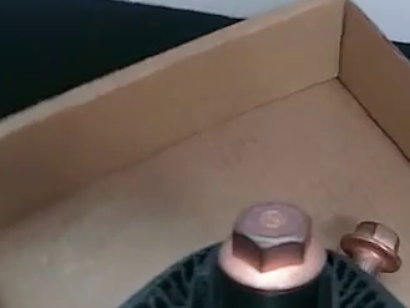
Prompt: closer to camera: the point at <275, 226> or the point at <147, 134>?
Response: point at <275, 226>

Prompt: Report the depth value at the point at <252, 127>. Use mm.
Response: 231

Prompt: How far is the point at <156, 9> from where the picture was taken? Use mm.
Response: 272

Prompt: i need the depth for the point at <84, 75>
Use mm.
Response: 255

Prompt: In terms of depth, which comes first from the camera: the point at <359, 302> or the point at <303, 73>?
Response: point at <359, 302>

